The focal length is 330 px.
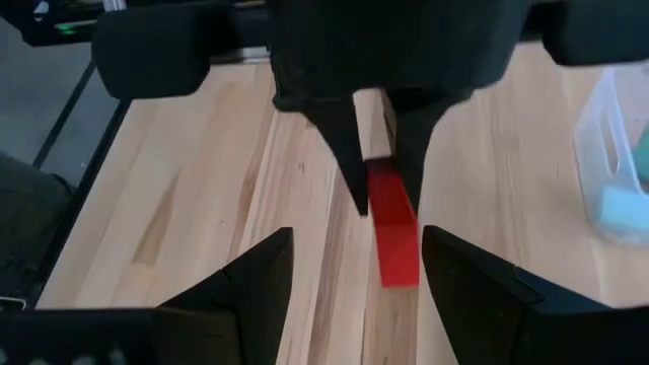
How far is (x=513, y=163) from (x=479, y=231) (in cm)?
7.5

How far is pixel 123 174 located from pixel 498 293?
17.82 inches

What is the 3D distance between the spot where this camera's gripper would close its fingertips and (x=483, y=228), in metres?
0.216

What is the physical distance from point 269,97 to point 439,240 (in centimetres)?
35.5

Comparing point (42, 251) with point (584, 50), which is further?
point (42, 251)

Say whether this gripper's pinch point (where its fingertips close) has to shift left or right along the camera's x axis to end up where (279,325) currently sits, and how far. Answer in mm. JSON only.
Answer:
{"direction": "left", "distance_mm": 24}

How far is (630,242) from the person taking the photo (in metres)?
0.257

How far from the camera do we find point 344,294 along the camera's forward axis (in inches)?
11.39

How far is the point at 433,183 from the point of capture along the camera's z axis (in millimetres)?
314

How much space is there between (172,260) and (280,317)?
0.978ft

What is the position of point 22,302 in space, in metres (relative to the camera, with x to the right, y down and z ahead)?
(-0.333, 0.128, 0.352)

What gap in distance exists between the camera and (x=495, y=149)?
12.37 inches

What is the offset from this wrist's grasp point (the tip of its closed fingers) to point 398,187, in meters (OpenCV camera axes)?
(0.021, -0.017, 0.048)

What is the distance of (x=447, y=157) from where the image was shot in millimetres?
322

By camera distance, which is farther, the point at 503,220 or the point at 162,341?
the point at 503,220

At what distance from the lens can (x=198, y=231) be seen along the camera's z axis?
35.0 cm

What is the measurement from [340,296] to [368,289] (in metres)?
0.026

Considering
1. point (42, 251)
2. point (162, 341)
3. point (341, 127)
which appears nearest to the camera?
point (162, 341)

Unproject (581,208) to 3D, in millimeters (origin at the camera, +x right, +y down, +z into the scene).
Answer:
(212, 21, 275)

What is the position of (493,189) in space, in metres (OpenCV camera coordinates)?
(0.148, 0.005, 0.299)

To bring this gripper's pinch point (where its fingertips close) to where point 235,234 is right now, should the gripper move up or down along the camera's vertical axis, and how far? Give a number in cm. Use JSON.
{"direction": "down", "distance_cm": 3.4}

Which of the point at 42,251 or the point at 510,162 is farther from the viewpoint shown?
the point at 42,251

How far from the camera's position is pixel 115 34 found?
0.329 ft

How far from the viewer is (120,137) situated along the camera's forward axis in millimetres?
438

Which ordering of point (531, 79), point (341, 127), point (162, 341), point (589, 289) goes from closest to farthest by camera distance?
point (162, 341)
point (341, 127)
point (589, 289)
point (531, 79)

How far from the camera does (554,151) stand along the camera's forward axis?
0.300 metres

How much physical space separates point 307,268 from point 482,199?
17.2 cm
